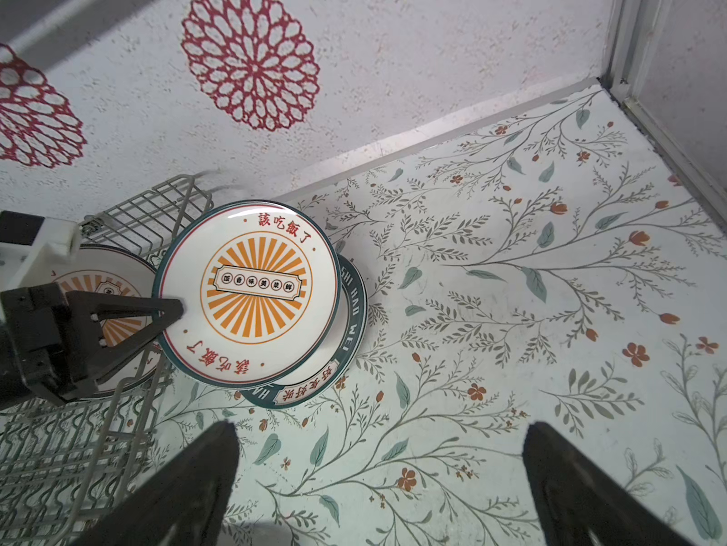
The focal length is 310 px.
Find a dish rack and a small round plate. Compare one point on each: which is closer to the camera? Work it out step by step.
Dish rack: pixel (65, 459), depth ≈ 40.8 cm
Small round plate: pixel (247, 268), depth ≈ 31.9 cm
Comparison: 31.9 < 40.8
Closer to the camera: small round plate
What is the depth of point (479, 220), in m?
0.360
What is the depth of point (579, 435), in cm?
23.2
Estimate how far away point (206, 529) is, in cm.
8.0
